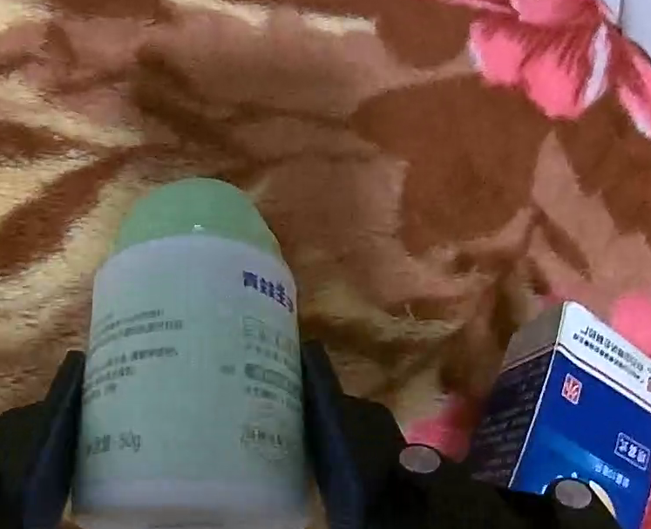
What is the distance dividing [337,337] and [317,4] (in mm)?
148

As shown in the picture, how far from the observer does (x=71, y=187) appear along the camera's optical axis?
0.146 meters

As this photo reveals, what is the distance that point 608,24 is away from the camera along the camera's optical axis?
277 millimetres

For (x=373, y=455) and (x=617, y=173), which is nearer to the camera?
(x=373, y=455)

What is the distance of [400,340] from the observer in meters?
0.157

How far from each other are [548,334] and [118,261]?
0.112 metres

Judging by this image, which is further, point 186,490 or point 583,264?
point 583,264

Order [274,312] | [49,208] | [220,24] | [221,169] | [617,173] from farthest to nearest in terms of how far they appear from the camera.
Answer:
[617,173] → [220,24] → [221,169] → [49,208] → [274,312]

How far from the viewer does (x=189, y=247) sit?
106 mm

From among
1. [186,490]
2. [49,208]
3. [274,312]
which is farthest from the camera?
[49,208]

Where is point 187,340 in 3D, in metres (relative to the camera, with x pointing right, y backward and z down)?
(-0.024, -0.094, 0.014)

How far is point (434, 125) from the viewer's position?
204 mm

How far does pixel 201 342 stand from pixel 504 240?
0.428ft

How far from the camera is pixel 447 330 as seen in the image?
0.535ft

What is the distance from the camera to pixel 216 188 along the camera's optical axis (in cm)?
12.3

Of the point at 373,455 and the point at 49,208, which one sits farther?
the point at 49,208

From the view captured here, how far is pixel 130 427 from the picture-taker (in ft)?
0.278

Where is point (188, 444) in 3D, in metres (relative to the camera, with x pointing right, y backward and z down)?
(-0.021, -0.083, 0.030)

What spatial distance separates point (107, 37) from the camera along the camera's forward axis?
176 mm

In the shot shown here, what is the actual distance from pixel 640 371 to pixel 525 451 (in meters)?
0.050

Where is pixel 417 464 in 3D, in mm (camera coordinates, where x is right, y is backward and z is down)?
(17, -85, 33)

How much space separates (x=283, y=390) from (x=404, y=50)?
171mm

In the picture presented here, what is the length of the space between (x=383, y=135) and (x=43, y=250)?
0.407ft
